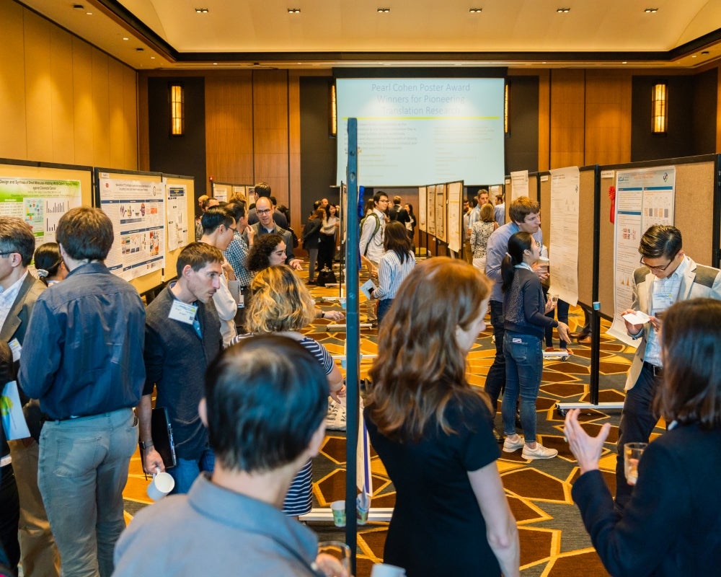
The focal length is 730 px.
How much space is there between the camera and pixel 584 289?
5.51 meters

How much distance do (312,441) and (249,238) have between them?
5605mm

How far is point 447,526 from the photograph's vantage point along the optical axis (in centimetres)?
165

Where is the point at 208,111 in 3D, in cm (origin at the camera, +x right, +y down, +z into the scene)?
(-364, -422, 1736)

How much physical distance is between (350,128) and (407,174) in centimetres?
1567

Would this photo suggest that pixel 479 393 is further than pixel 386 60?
No

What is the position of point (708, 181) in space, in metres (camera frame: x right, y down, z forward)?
(1.79, -0.55, 3.75)

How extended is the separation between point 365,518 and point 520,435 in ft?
8.30

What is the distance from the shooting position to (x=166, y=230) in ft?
18.3

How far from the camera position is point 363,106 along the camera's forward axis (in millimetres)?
16922

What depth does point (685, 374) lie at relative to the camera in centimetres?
145

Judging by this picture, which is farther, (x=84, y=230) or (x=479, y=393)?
(x=84, y=230)

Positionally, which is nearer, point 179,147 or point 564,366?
point 564,366

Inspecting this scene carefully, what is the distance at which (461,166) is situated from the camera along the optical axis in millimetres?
17156

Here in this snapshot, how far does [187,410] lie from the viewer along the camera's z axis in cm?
274

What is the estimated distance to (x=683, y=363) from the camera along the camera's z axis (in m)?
1.46

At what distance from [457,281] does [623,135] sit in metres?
17.6

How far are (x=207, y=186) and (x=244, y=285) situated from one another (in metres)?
12.7

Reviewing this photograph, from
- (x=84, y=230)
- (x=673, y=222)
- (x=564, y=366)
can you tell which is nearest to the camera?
(x=84, y=230)

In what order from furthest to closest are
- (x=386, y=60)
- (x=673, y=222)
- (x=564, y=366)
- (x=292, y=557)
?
(x=386, y=60) > (x=564, y=366) > (x=673, y=222) > (x=292, y=557)

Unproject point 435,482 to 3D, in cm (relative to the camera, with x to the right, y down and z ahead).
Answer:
(17, 43, 162)

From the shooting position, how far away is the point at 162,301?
2787 mm

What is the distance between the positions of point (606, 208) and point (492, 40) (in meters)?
11.8
